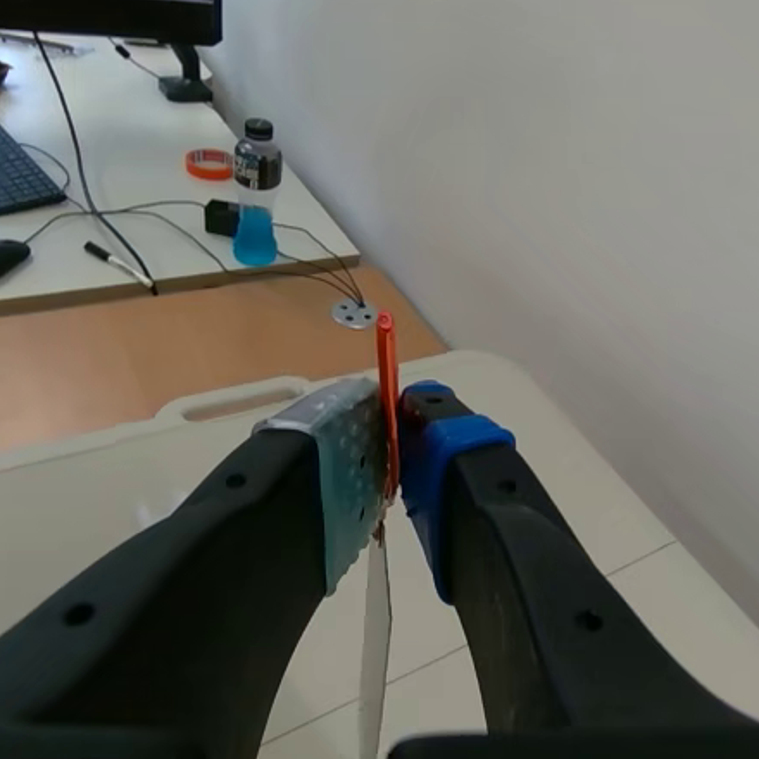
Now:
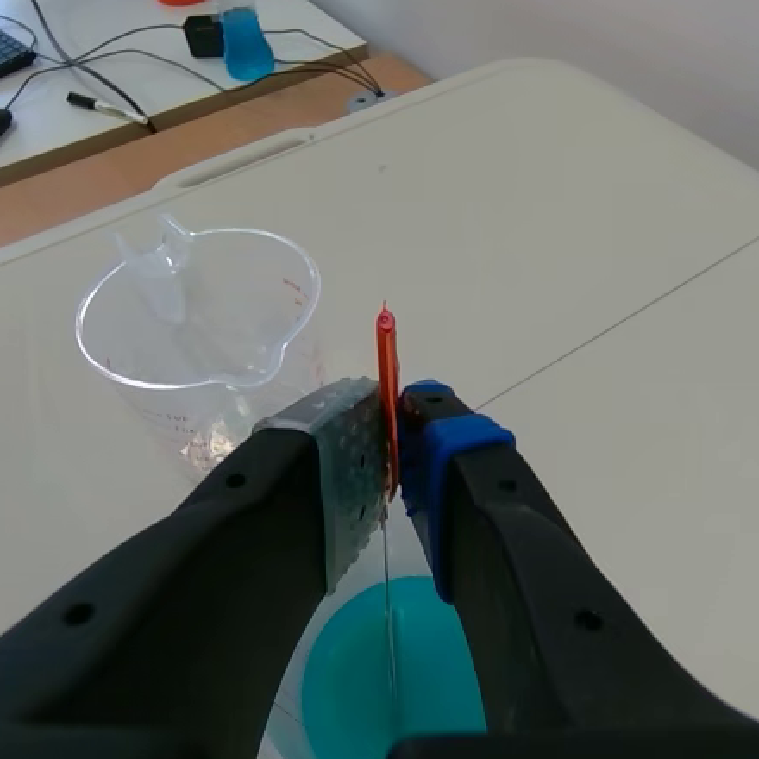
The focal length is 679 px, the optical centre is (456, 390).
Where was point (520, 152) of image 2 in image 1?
hidden
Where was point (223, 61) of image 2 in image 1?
[231, 242]
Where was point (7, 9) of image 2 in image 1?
[50, 147]
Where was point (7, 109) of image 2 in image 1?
[27, 243]
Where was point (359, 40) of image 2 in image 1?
[353, 249]
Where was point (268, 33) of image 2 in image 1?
[276, 227]
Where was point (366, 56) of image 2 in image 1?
[355, 264]
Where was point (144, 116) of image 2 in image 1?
[149, 279]
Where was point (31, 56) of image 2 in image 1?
[61, 197]
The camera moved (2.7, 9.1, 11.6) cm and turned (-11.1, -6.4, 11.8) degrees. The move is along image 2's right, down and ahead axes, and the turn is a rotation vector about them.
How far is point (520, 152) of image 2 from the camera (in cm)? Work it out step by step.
Same point in image 1: hidden, so can't triangulate
Depth by eye ≈ 48.2 cm
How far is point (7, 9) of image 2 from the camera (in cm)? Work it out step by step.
Same point in image 1: (50, 147)
Lens distortion: too large to triangulate
Depth by eye ≈ 108.3 cm
